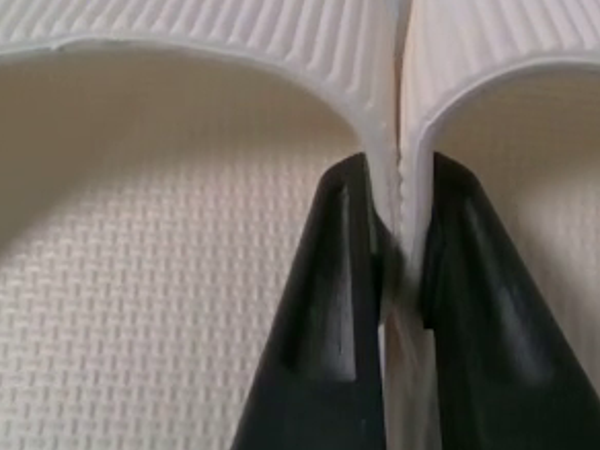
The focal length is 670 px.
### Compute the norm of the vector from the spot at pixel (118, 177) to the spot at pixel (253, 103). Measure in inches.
1.3 in

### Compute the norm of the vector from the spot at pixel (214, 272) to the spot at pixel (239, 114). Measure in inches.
1.4 in

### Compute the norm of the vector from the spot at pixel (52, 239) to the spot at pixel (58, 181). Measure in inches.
0.5 in

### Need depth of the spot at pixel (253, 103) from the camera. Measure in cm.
14.7 cm

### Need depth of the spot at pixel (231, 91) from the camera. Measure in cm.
14.8 cm

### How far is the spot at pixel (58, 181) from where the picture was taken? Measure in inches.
5.8 in

